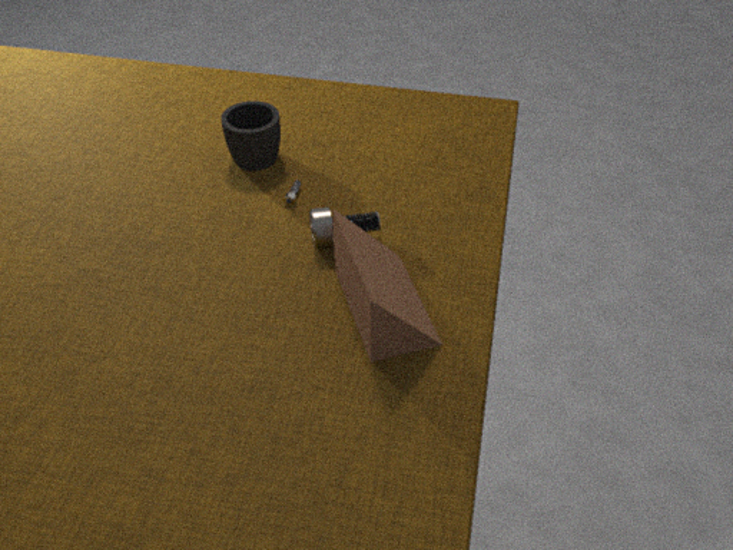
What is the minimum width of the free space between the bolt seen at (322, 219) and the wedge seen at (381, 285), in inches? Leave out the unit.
0.6
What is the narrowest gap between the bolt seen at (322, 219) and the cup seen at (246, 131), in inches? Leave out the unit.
3.5
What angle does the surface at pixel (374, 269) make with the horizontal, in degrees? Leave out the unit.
49
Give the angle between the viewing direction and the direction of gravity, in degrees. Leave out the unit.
45
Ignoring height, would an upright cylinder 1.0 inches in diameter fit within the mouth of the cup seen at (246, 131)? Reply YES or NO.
YES.
